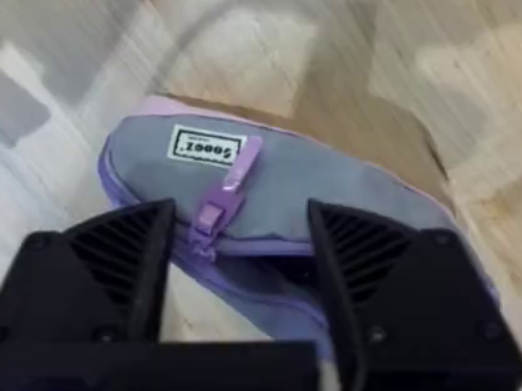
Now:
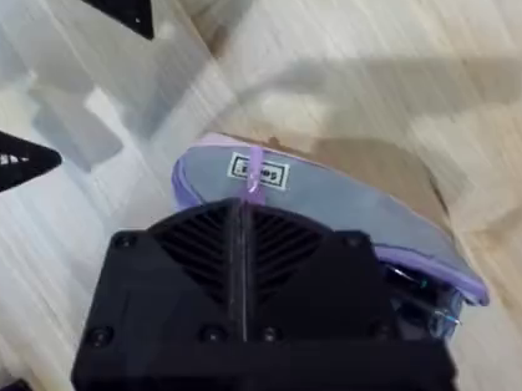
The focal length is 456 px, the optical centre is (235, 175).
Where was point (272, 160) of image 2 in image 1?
[225, 130]
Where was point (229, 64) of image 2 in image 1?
[167, 2]
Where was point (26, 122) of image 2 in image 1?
out of view
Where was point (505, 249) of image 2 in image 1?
[515, 219]
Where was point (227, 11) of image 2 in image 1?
out of view
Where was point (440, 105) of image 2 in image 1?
[440, 44]
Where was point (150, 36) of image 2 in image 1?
out of view
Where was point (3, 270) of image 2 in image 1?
out of view
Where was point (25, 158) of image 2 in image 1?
out of view
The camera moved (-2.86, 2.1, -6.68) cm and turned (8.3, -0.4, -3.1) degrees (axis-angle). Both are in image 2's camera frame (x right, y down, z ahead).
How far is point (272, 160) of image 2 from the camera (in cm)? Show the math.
Same point in image 1: (225, 130)
Lens distortion: small
Without the rotation = (225, 130) rotated by (-8.3, 0.4, 3.1) degrees = (229, 196)
Shift in x = 229 - 272 = -43 px
Pixels from centre = 229 - 235 = -6 px
Depth = (focal length * move right - pixels from centre * move ahead) / shift = (456 * (-2.86) - (-6) * (-6.68)) / (-43) = (-1304.16 - 40.08) / (-43) = -1344.24 / (-43) = 31.3 cm
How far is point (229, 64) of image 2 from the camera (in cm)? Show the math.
Same point in image 1: (167, 2)
Lens distortion: small
Without the rotation = (167, 2) rotated by (-8.3, 0.4, 3.1) degrees = (180, 71)
Shift in x = 180 - 229 = -49 px
Pixels from centre = 180 - 235 = -55 px
Depth = (focal length * move right - pixels from centre * move ahead) / shift = (456 * (-2.86) - (-55) * (-6.68)) / (-49) = (-1304.16 - 367.4) / (-49) = -1671.56 / (-49) = 34.1 cm
